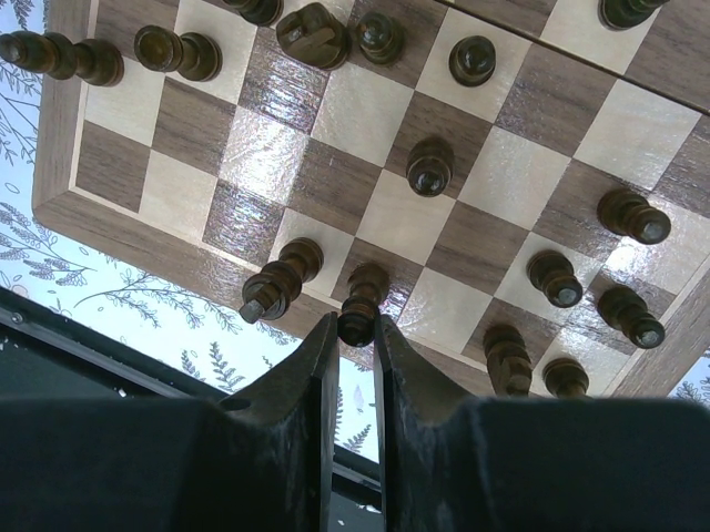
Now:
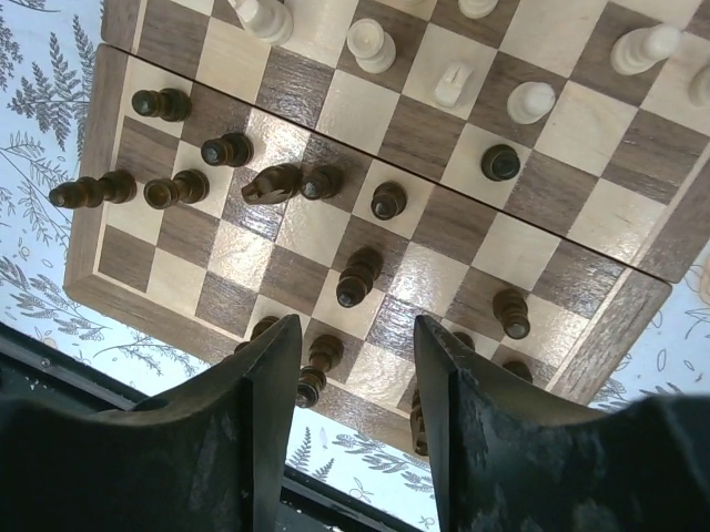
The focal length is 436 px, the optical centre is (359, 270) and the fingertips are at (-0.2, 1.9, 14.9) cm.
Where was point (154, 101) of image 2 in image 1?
out of view
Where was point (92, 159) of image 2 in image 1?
[62, 25]
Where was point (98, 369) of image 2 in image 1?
[80, 322]
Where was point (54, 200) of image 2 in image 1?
[5, 53]
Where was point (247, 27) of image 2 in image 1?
out of view
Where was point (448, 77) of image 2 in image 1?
out of view
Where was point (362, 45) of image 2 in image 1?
out of view
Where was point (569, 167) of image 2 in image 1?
out of view
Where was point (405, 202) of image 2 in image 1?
[494, 63]
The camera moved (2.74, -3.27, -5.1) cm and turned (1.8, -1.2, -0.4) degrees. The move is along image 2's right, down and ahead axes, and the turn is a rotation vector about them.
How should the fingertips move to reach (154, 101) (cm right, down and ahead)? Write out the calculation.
Same point in image 1: out of view, so can't triangulate
Depth by eye ≈ 18.3 cm
Right of the camera = (x − centre x) × depth ÷ focal length = (154 − 359) × 18.3 ÷ 436 = -8.6 cm
Down from the camera = (y − centre y) × depth ÷ focal length = (101 − 270) × 18.3 ÷ 436 = -7.1 cm
Offset = (right, down, depth) − fingertips = (-8.6, -7.1, 18.3) − (-0.2, 1.9, 14.9) = (-8.4, -9.0, 3.4) cm
Is that point where the fingertips would close? no
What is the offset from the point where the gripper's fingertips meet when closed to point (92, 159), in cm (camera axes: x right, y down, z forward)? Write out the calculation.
Same point in image 1: (62, 25)
Lens distortion: small
Corrected for the turn = (62, 25) rotated by (-1.8, 1.2, 0.4) degrees = (82, 44)
Parallax in y = 44 − 159 = -115 px
Pixels from centre = 44 − 270 = -226 px
Depth = (focal length × move down − pixels from centre × move ahead) ÷ parallax = (436 × (-3.27) − (-226) × (-5.1)) ÷ (-115) = (-1425.72 − 1152.6) ÷ (-115) = -2578.32 ÷ (-115) = 22.4 cm
Right of the camera ≈ -13.9 cm
Down from the camera ≈ -5.8 cm
Offset = (right, down, depth) − fingertips = (-13.9, -5.8, 22.4) − (-0.2, 1.9, 14.9) = (-13.7, -7.7, 7.5) cm
Is that point where the fingertips would close? no
